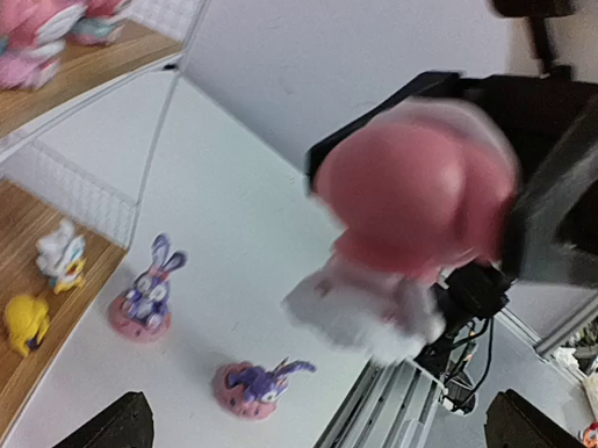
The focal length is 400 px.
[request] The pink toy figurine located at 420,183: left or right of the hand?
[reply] right
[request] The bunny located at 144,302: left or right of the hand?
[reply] left
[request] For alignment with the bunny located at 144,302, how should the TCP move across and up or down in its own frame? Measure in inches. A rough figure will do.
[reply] left 7, down 5
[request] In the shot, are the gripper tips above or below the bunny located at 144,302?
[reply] below
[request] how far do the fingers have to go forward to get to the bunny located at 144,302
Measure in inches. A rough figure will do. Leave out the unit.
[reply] 9
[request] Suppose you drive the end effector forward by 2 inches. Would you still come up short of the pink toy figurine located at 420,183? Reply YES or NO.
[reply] NO
